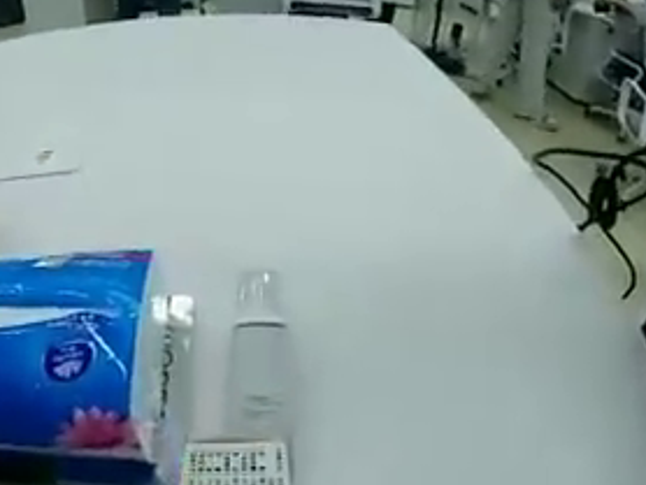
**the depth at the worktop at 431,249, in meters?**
0.353 meters

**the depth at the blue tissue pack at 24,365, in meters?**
0.164 meters

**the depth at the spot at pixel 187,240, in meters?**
0.327 meters

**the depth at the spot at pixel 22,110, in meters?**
0.497 meters

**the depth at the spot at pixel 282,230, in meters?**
0.346 meters

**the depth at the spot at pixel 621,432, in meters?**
0.251 meters

